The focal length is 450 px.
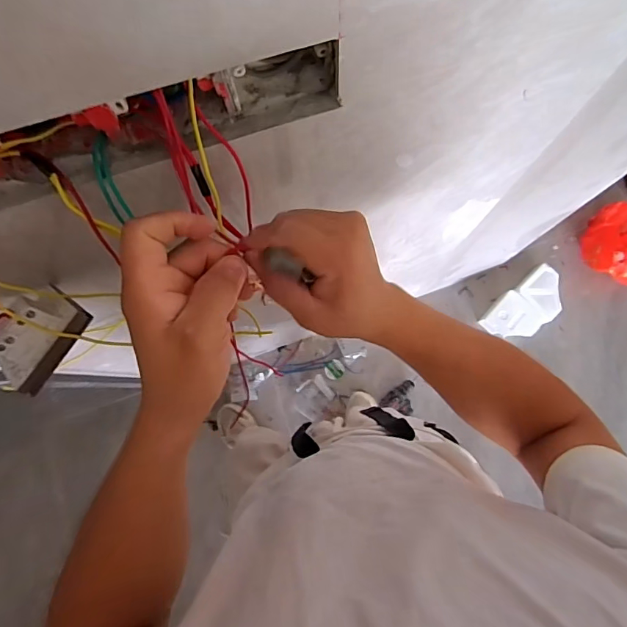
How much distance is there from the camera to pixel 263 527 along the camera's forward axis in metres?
0.43

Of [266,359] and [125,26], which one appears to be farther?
[266,359]

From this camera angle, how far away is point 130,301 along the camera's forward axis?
27.5 cm

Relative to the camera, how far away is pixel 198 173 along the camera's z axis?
0.34 meters

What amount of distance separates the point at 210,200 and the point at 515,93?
29.7 cm

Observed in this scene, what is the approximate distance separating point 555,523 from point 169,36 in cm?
39.4

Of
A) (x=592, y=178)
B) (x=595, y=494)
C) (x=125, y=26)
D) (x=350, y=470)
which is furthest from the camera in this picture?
(x=592, y=178)

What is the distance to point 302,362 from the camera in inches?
60.81

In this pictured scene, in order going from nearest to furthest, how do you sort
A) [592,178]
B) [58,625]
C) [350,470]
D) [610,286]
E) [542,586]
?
[542,586] → [58,625] → [350,470] → [592,178] → [610,286]

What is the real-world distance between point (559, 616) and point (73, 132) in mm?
438

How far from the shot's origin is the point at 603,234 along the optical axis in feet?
4.57

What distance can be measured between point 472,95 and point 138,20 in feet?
0.92

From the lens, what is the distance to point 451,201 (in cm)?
64.4

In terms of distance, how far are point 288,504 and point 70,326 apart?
0.26 metres

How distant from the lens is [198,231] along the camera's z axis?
0.29 m

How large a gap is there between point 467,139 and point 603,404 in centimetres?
144.1

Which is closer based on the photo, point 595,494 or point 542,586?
point 542,586

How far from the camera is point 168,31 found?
0.730 feet

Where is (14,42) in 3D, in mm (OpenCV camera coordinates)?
(-138, -127, 208)

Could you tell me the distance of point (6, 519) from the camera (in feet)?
5.40

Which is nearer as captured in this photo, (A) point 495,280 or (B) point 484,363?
(B) point 484,363

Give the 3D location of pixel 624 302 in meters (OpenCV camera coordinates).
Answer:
(1.134, -0.044, 1.542)

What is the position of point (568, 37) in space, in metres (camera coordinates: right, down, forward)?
(0.208, -0.225, 0.330)
